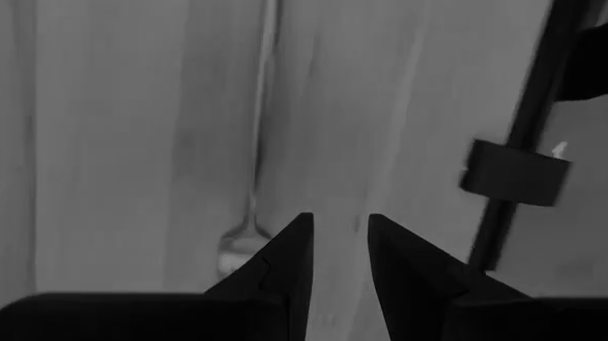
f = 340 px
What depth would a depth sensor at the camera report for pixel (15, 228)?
Approx. 12.7 cm.
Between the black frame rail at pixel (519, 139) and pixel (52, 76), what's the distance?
Approx. 20.9 cm.
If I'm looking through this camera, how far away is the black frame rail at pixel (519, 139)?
Approx. 17.2 cm.
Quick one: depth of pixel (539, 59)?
Approx. 16.3 cm.
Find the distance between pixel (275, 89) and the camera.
Approx. 13.8 cm.
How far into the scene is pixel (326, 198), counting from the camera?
Approx. 15.6 cm.
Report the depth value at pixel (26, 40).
Approx. 11.5 cm.
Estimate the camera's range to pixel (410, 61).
Approx. 14.9 cm.
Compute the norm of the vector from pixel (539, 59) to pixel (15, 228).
Approx. 24.0 cm.
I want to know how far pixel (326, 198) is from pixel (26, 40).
Approx. 12.6 cm.
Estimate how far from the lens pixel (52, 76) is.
Approx. 11.9 cm.
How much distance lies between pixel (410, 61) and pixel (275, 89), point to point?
Approx. 6.2 cm.
